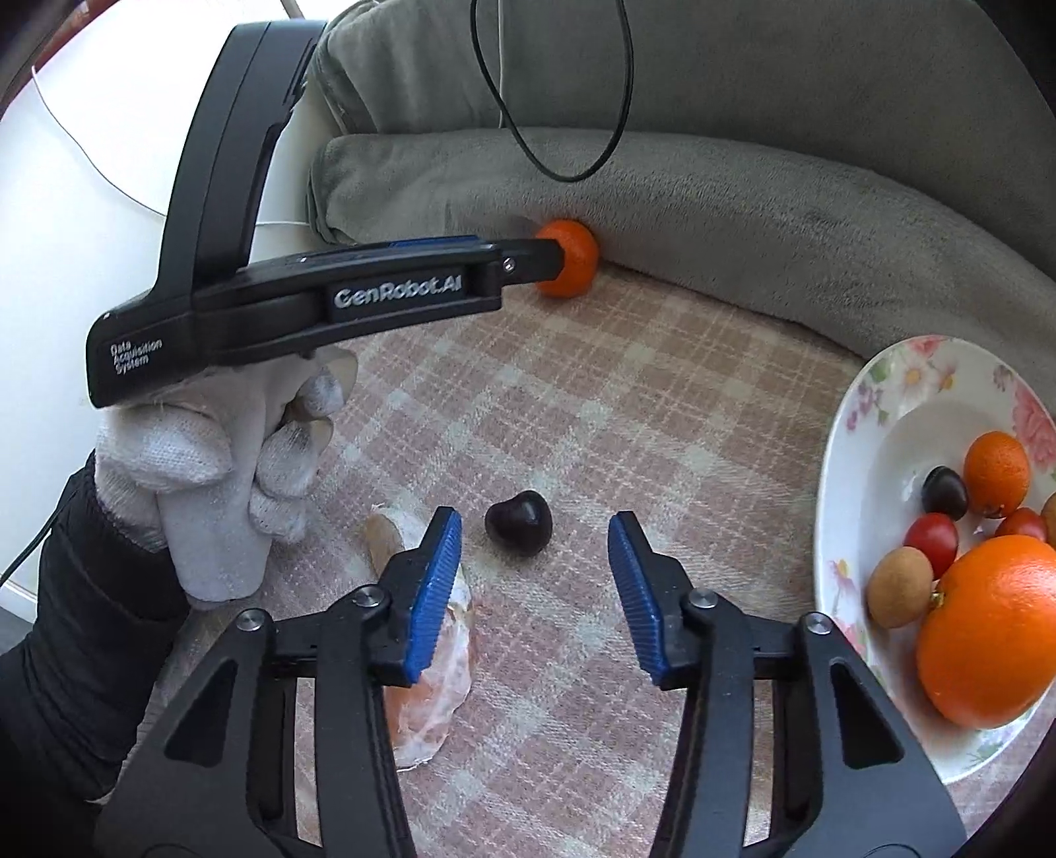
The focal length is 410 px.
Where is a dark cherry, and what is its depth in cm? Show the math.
Pixel: (519, 522)
Opposite edges: (491, 540), (551, 513)
Apparent size = sqrt((551 - 491)**2 + (540 - 513)**2) = 66 px
Physical size ~ 2.4 cm
Distance from the camera = focal length * physical size / apparent size = 410 * 2.4 / 66 = 14.9 cm
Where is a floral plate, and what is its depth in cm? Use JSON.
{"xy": [858, 462], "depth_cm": 10.6}
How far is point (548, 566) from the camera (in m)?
0.15
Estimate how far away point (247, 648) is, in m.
0.06
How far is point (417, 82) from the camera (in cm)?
22.2
